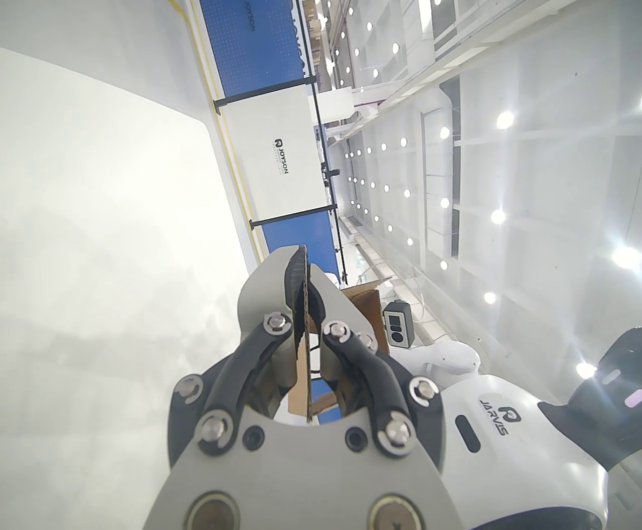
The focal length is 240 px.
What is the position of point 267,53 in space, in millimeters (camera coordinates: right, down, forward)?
(-432, -2372, 2523)

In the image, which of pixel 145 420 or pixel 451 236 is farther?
pixel 451 236

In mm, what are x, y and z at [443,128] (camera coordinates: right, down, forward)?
(2932, -3032, 4976)

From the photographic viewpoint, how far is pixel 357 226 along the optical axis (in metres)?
8.584

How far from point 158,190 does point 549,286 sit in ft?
18.062

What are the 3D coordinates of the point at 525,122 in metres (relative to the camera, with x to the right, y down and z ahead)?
(3.489, -2.355, 3.542)

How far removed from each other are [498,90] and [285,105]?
12.618 ft

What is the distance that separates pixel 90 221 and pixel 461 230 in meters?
6.340

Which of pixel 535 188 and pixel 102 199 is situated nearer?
pixel 102 199

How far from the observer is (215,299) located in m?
0.519

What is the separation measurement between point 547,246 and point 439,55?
386.2 centimetres

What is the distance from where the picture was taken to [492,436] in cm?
37.4

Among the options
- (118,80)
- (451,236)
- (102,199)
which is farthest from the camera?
(451,236)

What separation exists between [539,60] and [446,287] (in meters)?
4.623

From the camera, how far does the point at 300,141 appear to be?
286.9 cm

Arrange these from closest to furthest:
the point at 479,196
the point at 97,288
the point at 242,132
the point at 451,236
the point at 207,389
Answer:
1. the point at 207,389
2. the point at 97,288
3. the point at 242,132
4. the point at 479,196
5. the point at 451,236

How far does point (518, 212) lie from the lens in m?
4.038

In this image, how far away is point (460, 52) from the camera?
3.623m

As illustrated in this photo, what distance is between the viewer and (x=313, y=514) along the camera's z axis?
44mm

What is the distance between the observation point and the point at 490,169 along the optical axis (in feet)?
14.322

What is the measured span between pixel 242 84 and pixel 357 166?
6082 mm

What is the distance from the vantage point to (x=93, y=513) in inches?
6.94

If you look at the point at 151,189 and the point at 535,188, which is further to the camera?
the point at 535,188
